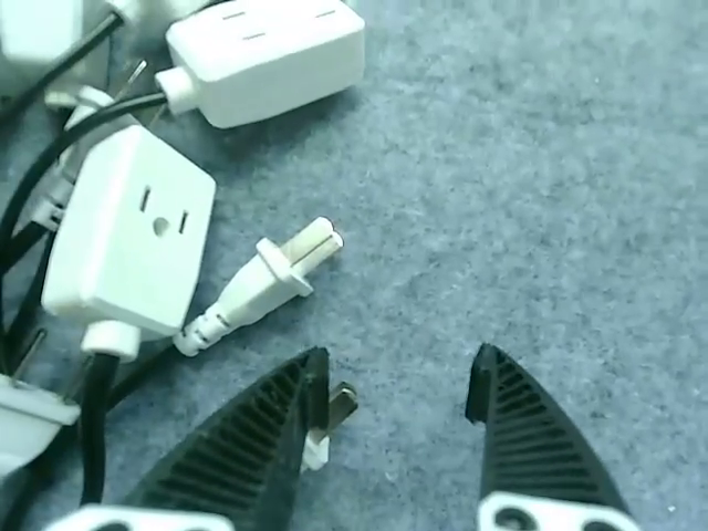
> What is the true 3D distance from the white two-prong plug located at <278, 271> to the socket block located at <127, 232>?
a) 2.4 inches b) 4.0 inches c) 0.8 inches d) 1.4 inches
d
> Determine the length of the socket block located at <127, 232>.
a) 2.8 inches b) 1.2 inches c) 1.8 inches
c
> How far does the camera sit from the socket block located at <127, 232>?
a) 9.2 inches b) 4.5 inches c) 18.6 inches
b
> How far away from the viewer does the white two-prong plug located at <278, 271> sit?
a) 1.2 inches b) 2.4 inches c) 0.6 inches d) 5.0 inches
d
